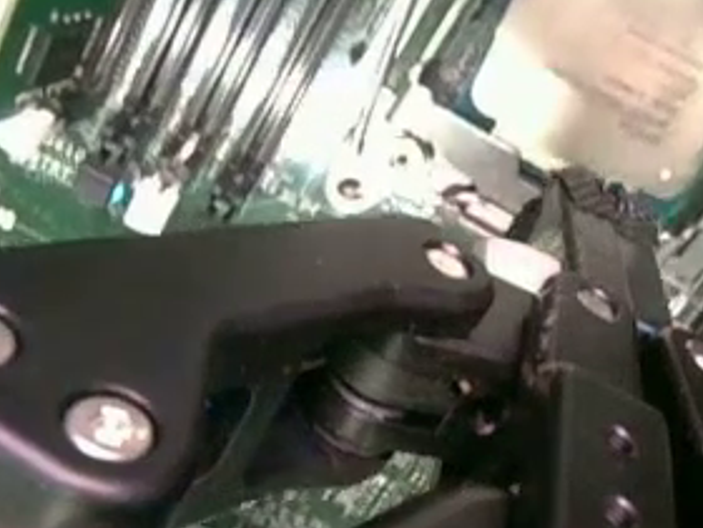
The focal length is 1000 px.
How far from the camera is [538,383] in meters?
0.10

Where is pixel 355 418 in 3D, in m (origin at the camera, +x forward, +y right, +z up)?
(0.107, 0.001, -0.016)

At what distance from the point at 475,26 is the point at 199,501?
4.09 inches

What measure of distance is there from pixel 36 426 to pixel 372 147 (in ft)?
0.40

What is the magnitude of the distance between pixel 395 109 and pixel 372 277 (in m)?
0.08

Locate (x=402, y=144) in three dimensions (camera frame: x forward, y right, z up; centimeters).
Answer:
(18.0, 1.0, 2.1)

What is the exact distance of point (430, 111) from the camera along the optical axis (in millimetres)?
176

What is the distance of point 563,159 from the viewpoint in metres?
0.17

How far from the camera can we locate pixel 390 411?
10.8cm

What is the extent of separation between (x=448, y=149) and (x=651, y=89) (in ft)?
0.12

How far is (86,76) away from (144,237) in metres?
0.10

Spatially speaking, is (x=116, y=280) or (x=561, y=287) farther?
(x=561, y=287)

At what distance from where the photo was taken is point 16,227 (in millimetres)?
208

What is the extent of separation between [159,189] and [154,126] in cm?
1.3

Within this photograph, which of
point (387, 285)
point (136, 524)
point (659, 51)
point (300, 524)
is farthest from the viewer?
point (300, 524)

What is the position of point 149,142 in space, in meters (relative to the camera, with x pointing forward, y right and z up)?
(0.187, -0.035, 0.022)

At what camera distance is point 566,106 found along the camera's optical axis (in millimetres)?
170

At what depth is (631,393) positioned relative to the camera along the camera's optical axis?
105mm

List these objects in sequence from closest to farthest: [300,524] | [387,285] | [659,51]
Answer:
[387,285] → [659,51] → [300,524]

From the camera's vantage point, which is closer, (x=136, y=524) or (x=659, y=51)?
(x=136, y=524)

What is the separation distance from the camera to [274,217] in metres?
0.20

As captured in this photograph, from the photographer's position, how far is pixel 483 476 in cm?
9.9

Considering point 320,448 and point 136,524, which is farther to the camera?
point 320,448
